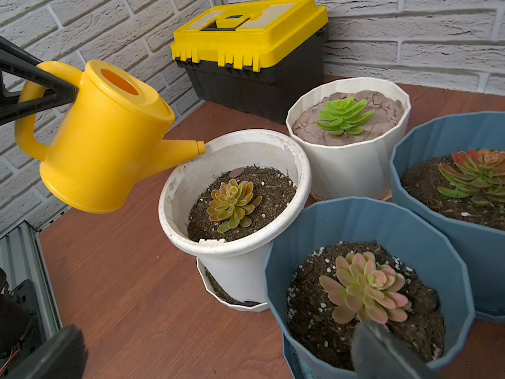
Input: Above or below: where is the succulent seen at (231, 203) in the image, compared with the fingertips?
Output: In the image, the succulent seen at (231, 203) is above the fingertips.
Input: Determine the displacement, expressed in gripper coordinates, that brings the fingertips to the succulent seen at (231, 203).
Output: Shift 0.009 metres to the right, 0.076 metres down and 0.210 metres forward.
